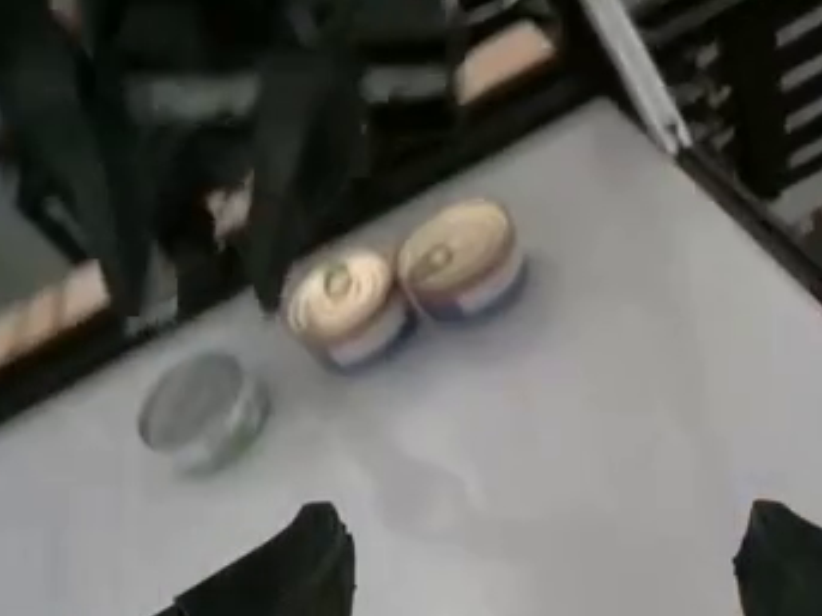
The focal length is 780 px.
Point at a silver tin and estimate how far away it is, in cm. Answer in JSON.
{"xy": [200, 413], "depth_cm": 53.4}
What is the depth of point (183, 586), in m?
0.489
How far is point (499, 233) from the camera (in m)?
0.509
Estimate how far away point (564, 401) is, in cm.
46.4
